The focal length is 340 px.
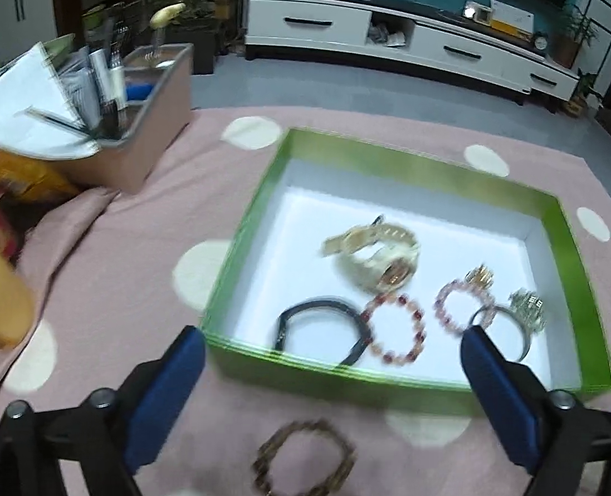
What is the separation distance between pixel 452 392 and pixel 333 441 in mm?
88

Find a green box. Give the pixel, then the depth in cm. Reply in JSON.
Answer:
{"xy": [242, 249], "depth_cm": 21.8}

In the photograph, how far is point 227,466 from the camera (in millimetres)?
183

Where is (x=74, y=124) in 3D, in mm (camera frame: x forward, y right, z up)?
(245, -213, 108)

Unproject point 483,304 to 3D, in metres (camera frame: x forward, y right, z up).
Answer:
(0.272, 0.156, -0.052)

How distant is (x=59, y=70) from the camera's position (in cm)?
30.5

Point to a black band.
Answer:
[320, 329]

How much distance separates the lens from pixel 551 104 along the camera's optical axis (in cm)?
169.9

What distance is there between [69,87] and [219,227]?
9.40 inches

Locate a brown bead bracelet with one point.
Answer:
(303, 463)

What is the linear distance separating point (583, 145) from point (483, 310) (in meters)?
2.145

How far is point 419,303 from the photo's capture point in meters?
0.271

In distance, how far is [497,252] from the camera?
313 millimetres

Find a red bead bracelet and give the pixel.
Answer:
[395,329]

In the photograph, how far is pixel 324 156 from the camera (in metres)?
0.304

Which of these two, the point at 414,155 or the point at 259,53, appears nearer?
the point at 414,155

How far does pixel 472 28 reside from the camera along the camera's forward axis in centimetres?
136.0

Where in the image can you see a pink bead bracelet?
(455, 307)

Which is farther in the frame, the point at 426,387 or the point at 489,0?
the point at 489,0

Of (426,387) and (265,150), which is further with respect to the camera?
(265,150)

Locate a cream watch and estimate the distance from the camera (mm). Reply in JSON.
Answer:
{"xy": [379, 254], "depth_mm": 252}

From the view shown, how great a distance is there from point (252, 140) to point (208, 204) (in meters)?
0.113

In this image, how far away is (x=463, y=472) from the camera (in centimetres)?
18.4
